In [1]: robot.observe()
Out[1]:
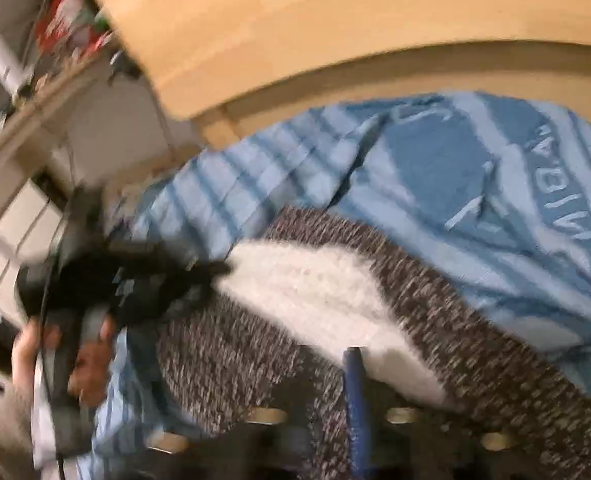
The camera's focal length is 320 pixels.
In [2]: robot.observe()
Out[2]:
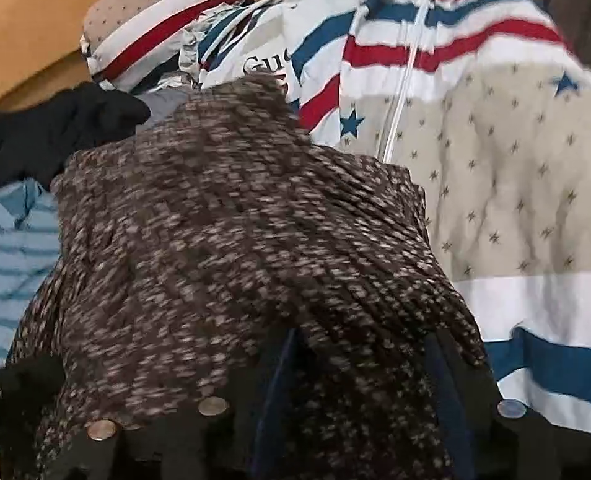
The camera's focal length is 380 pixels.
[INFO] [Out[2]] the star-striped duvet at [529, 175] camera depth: 0.232 metres
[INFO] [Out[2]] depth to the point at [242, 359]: 0.119 metres
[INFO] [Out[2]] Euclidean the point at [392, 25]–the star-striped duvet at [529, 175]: 0.273 metres
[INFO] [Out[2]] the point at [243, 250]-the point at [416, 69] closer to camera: the point at [243, 250]
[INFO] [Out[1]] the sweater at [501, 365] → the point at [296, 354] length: 0.102 metres
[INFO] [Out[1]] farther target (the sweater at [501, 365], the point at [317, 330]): the point at [317, 330]
